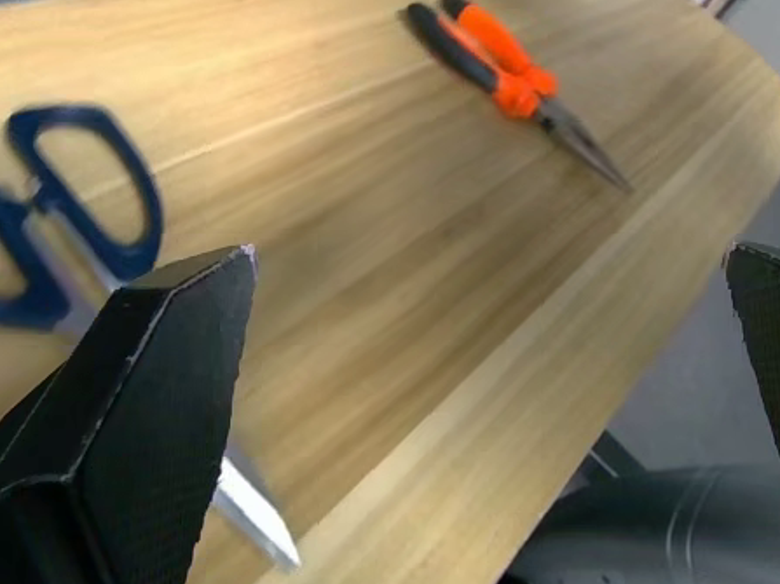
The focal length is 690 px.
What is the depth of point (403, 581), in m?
0.22
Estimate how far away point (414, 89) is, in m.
0.37
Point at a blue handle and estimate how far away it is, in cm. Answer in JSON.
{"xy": [39, 305], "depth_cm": 21.6}
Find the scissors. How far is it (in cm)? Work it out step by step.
Location: (473, 44)
Opposite edges: (446, 16), (616, 186)
Apparent size = √((616 - 446)² + (186 - 16)²) = 240 px
Real size ≈ 14.8 cm
Distance = focal length · real size / apparent size = 690 · 14.8 / 240 = 42.5 cm
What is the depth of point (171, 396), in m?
0.07
